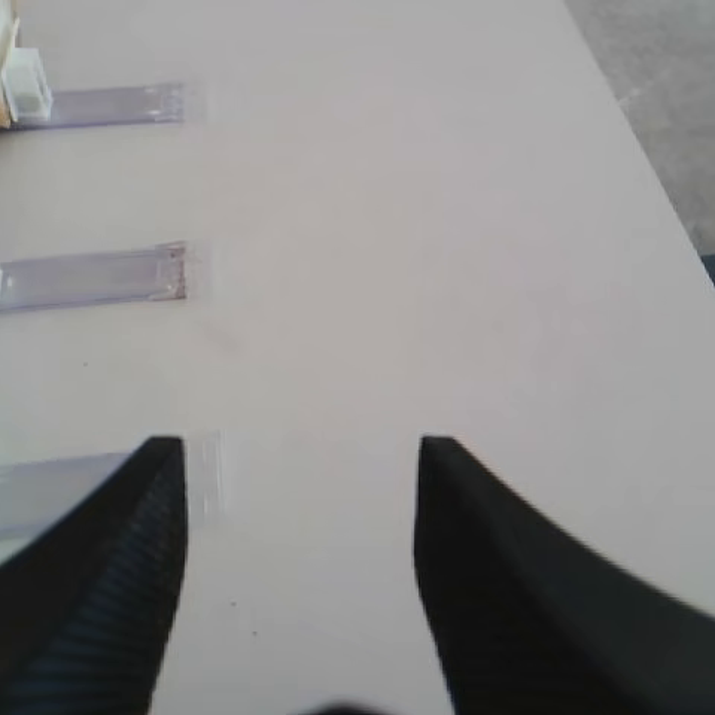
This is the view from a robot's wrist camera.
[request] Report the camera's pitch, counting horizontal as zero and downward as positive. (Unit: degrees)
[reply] 57
